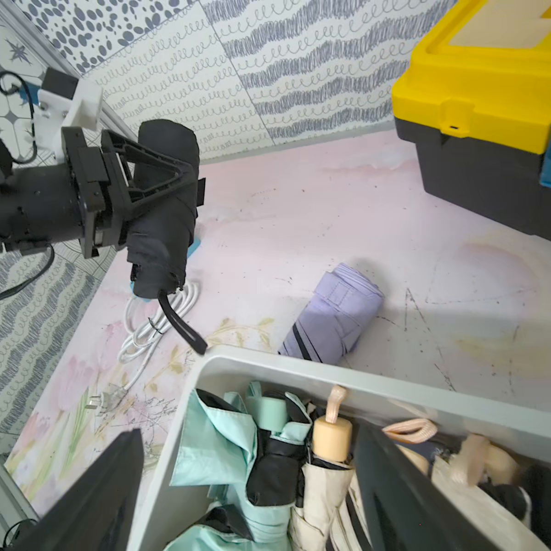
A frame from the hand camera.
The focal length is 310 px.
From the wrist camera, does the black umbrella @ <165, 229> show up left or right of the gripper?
left

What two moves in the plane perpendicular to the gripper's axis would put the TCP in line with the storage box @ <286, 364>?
right 1.2 inches, down 3.3 inches

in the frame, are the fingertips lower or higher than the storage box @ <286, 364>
lower

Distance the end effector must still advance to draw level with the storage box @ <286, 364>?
approximately 4.9 inches

